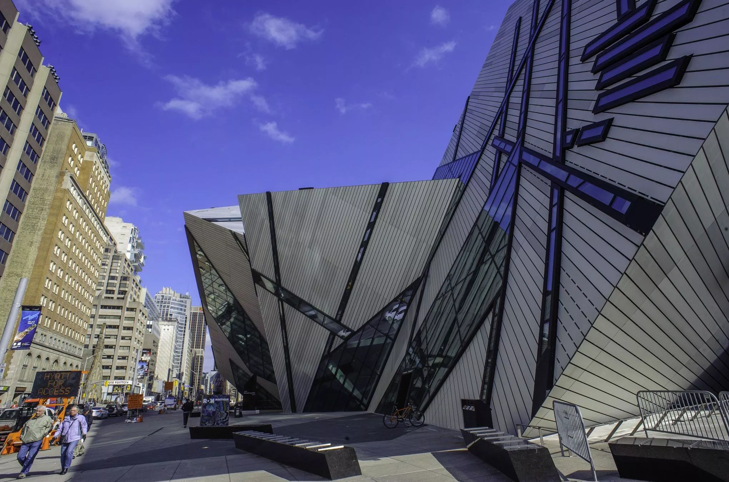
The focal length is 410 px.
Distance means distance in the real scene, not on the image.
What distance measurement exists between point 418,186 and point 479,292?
1104cm

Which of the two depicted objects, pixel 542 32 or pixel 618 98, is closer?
pixel 618 98

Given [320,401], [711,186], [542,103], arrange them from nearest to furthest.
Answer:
[711,186] < [542,103] < [320,401]

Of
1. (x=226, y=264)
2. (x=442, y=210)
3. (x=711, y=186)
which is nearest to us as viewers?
(x=711, y=186)

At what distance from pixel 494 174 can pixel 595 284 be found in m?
10.8

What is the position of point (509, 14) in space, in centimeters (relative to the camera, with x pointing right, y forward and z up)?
(1216, 3444, 1901)

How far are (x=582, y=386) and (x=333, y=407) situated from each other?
846 inches

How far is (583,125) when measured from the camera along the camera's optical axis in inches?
383

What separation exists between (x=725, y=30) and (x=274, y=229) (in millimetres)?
24428

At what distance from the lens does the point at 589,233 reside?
8.10 m

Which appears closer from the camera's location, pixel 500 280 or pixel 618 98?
pixel 618 98

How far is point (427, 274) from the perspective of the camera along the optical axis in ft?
75.7

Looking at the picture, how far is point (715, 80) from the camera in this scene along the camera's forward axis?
6.28 meters

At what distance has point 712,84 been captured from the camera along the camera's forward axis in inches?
249

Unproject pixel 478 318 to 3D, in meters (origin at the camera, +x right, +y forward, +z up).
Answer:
(3.62, 13.07, -2.46)

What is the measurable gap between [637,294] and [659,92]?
3.72 meters

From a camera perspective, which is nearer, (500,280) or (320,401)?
(500,280)

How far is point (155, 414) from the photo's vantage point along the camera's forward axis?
49.6m

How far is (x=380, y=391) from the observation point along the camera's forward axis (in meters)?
23.5

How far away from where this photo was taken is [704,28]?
6867 mm

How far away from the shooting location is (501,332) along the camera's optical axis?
1107cm

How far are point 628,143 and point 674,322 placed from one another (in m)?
3.68

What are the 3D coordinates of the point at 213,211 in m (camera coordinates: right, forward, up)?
(-12.72, 34.66, 2.51)
